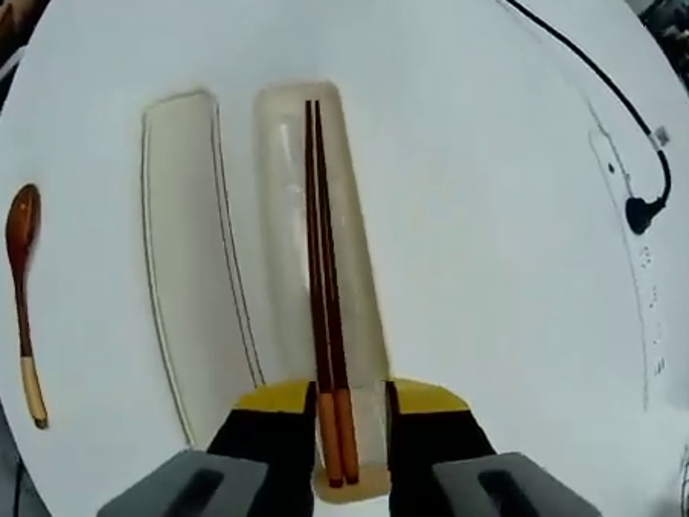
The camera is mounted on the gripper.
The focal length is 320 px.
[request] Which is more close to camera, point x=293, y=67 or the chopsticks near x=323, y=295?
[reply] That's the chopsticks near x=323, y=295.
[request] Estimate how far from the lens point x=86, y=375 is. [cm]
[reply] 14.6cm from the camera.
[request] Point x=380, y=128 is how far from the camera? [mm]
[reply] Around 196mm.
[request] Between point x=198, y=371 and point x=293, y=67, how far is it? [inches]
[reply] Close to 8.1in.
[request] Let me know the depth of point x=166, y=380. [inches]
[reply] About 6.1in.
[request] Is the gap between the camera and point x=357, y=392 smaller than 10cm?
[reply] No
